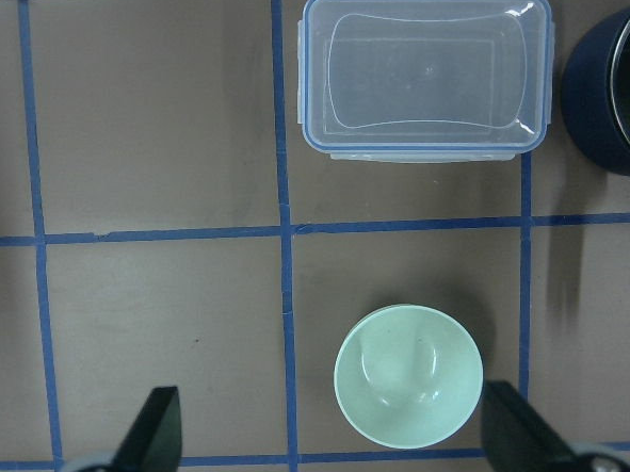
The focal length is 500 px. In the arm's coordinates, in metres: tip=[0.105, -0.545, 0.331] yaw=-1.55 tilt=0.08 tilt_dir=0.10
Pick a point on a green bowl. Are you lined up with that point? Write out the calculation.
Green bowl: at (408, 371)
Spot straight below the gripper: (307, 264)
Offset right in the image: about 0.100 m
Offset up in the image: about -0.110 m
Image right, in the arm's axes = (cos(yaw), sin(yaw)) = (cos(-1.55), sin(-1.55)) = (0.021, -1.000)
Image up, in the arm's axes = (-sin(yaw), cos(yaw)) = (1.000, 0.021)
Move = offset right * image right + offset up * image up = 0.100 * (0.021, -1.000) + (-0.110) * (1.000, 0.021) = (-0.108, -0.102) m
Goal = tip + move = (0.105, -0.545) + (-0.108, -0.102) = (-0.003, -0.647) m
Length of the move = sqrt((-0.108)^2 + (-0.102)^2) = 0.149 m
Lined up (within 0.02 m)? 0.149 >= 0.02, so no
